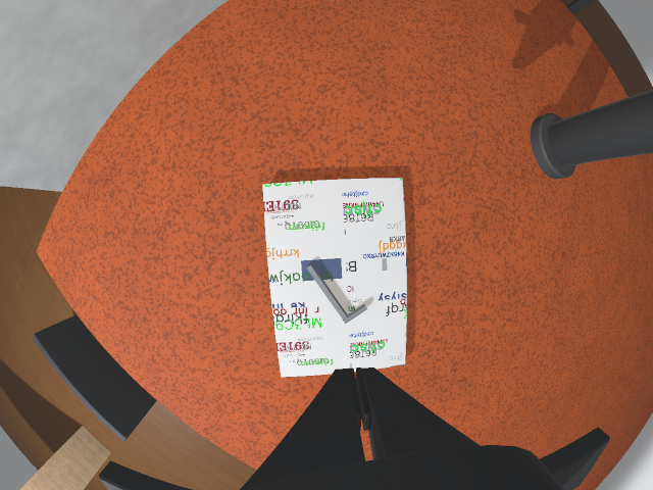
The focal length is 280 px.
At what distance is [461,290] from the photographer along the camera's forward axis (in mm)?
280

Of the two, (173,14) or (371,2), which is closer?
(371,2)

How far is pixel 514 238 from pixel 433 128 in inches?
6.45

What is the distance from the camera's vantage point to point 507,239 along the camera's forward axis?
0.917 feet

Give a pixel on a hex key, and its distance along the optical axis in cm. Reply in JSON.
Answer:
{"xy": [333, 298], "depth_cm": 25.4}

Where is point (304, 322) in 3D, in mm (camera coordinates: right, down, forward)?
(-21, 75, 260)

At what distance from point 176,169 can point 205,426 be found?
1.011 feet

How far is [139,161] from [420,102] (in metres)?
0.315

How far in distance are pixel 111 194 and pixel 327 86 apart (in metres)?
0.268

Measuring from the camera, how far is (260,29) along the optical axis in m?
0.241

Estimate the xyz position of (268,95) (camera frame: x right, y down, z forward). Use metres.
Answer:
(-0.059, -0.153, 0.250)

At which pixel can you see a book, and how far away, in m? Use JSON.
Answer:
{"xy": [350, 264], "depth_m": 0.259}

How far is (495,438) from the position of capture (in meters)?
0.308

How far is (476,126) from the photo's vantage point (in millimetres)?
266

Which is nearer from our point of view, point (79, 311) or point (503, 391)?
point (79, 311)

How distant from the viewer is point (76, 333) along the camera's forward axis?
1.003 m

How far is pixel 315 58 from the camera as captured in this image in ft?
0.818

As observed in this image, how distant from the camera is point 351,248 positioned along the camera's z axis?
0.845 ft

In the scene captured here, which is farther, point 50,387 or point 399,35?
point 50,387
